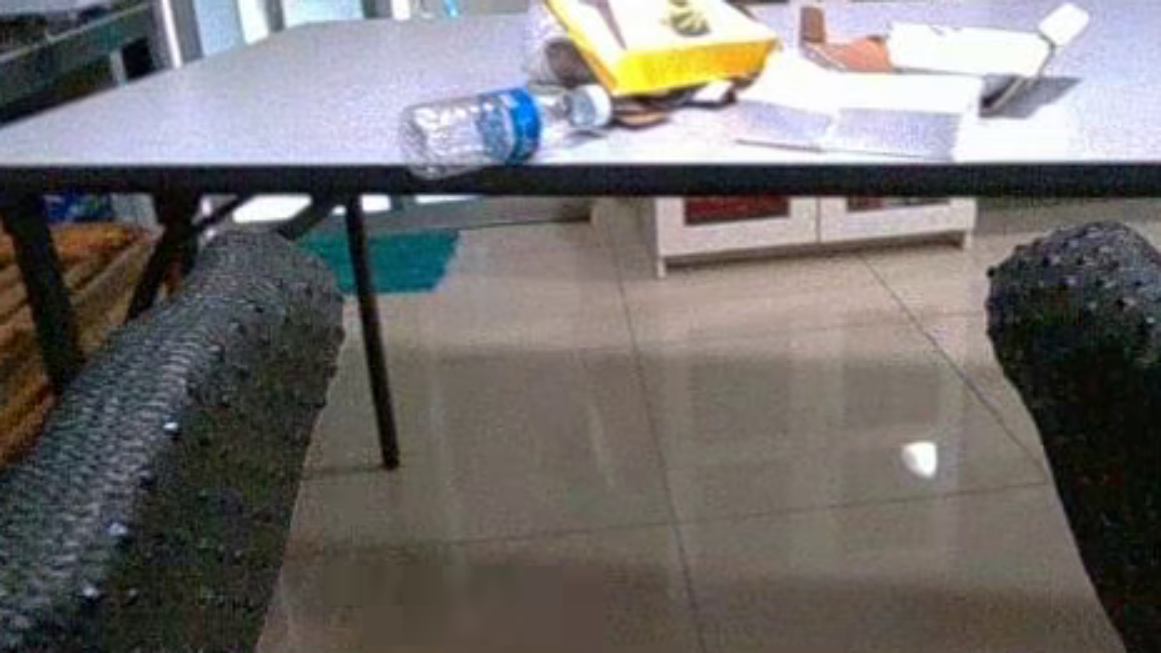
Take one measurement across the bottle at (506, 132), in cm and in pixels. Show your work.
Actual span ≈ 4.8 cm
Edge pixels: (500, 90), (512, 164)
Apparent span = √((512 - 500)² + (164 - 90)²) = 75 px
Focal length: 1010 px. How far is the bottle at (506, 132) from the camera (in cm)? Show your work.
Depth = focal length · actual span / apparent span = 1010 · 4.8 / 75 = 64.6 cm
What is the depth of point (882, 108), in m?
0.61
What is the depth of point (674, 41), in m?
0.74
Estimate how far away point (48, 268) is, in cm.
82.4
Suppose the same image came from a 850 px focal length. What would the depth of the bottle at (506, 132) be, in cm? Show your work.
Depth = focal length · actual span / apparent span = 850 · 4.8 / 75 = 54.4 cm
